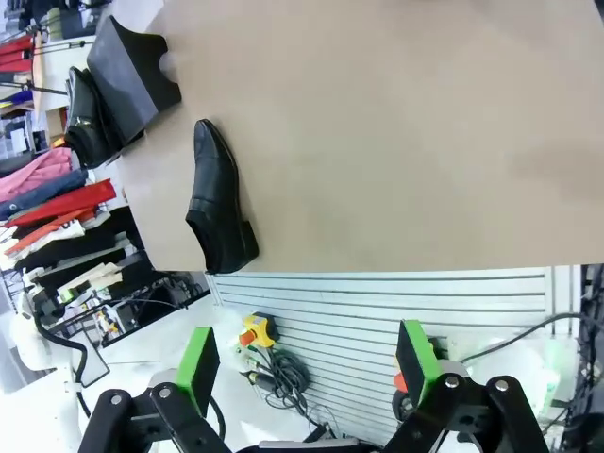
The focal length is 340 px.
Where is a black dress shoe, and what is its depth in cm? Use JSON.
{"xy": [225, 236], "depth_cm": 57.1}
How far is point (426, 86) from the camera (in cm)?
32.4
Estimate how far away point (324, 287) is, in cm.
75.0
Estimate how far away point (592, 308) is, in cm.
38.0
